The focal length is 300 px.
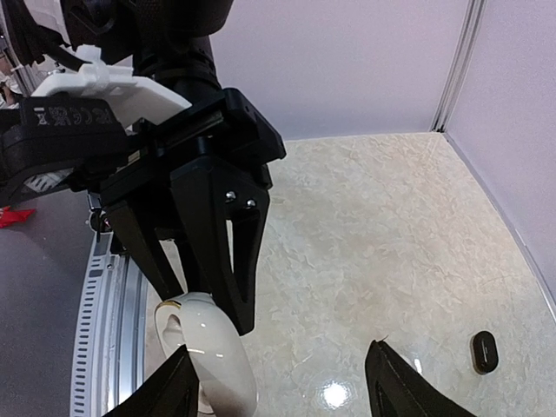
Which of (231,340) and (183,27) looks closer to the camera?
(231,340)

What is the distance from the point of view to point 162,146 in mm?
124

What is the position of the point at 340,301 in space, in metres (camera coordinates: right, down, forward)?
(0.092, 0.139, 0.420)

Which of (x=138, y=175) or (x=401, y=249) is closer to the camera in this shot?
(x=138, y=175)

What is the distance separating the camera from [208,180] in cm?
11.3

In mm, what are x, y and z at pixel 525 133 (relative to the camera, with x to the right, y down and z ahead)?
(503, -151, 447)

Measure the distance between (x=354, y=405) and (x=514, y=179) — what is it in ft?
1.805

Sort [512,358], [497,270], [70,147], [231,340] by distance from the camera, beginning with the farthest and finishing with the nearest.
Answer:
1. [497,270]
2. [512,358]
3. [231,340]
4. [70,147]

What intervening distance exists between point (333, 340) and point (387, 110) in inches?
22.73

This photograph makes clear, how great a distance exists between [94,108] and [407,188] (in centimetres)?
58.9

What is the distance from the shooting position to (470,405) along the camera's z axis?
0.972 ft

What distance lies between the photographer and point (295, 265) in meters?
0.461

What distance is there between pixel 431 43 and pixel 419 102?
17.0 centimetres

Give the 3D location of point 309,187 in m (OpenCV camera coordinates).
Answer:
(0.059, -0.039, 0.569)

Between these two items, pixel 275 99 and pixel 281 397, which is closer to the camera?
pixel 281 397

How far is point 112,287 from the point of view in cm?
42.8

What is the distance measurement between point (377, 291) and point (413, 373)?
38.6 cm

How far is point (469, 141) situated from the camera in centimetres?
63.4

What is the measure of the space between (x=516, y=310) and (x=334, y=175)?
443 millimetres

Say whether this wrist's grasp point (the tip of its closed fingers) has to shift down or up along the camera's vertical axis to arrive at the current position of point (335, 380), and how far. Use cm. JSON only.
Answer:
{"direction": "down", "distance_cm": 17.8}

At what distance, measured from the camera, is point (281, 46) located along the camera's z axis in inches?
21.40

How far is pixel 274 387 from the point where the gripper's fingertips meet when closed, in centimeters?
30.8

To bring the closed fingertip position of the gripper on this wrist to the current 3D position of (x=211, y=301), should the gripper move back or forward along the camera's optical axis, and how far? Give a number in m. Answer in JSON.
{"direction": "forward", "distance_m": 0.028}

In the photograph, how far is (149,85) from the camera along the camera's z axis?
9.7 centimetres

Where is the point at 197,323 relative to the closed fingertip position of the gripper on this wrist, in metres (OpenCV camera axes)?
(-0.029, -0.013, 0.001)

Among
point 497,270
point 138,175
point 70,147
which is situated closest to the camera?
point 70,147

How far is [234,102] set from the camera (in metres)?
0.116
